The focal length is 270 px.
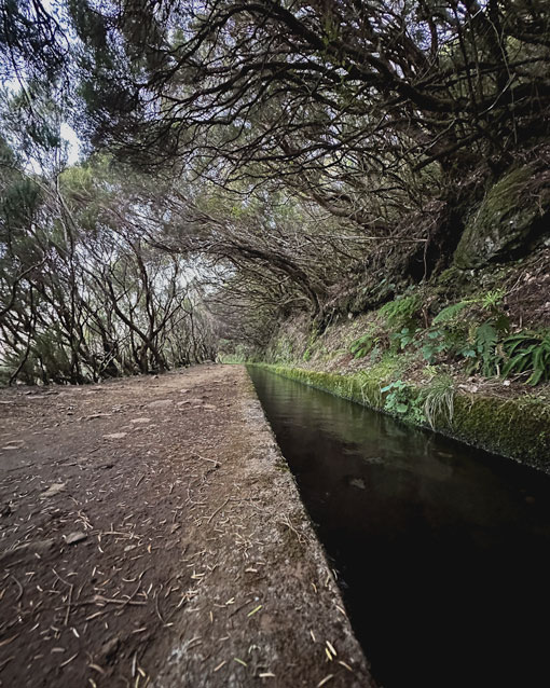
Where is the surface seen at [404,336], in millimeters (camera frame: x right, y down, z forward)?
(1936, -104, 4062)

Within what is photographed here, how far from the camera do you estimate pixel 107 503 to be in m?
1.08

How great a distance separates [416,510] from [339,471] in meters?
0.55

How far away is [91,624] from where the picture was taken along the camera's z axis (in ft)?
1.96

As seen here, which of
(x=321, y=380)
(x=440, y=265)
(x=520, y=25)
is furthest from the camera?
(x=321, y=380)

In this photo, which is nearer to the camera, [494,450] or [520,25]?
[494,450]

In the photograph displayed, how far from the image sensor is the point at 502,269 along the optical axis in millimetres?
3291

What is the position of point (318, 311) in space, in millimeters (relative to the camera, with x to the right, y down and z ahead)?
(1591, -1198, 9930)

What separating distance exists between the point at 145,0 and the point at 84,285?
5.27 meters

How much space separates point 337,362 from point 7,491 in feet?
18.1

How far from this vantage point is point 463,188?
4285mm

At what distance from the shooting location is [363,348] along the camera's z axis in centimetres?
501

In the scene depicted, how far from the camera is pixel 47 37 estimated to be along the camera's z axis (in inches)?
82.0

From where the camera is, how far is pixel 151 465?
1442mm

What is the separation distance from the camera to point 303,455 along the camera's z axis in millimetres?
2217

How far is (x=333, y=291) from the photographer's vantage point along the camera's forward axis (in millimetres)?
9047

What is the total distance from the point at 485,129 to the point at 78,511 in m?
4.81

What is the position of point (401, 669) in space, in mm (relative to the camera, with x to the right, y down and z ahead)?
(338, 868, 728)

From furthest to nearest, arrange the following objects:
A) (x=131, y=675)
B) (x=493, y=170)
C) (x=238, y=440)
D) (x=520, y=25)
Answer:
(x=493, y=170), (x=520, y=25), (x=238, y=440), (x=131, y=675)

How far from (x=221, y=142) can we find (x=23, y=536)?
4.46 m

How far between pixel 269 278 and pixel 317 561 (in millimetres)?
9338

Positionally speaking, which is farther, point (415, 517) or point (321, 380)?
point (321, 380)

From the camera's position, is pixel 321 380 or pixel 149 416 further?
pixel 321 380
